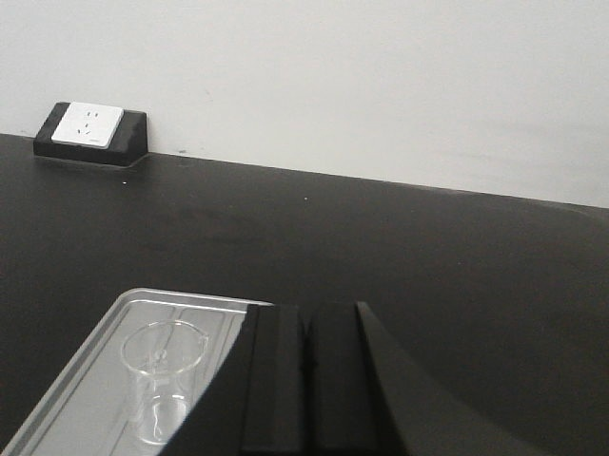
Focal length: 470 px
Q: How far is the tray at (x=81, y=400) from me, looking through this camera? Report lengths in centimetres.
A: Close to 31.2cm.
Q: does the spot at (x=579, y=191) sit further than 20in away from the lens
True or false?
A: true
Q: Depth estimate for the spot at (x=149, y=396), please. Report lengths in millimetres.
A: It's about 285mm away.
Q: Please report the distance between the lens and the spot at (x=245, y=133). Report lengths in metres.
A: 0.796m.
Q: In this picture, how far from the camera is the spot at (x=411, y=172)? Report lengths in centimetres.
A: Its depth is about 80.4cm.
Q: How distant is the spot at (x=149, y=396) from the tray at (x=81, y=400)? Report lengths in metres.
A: Somewhere around 0.061m.
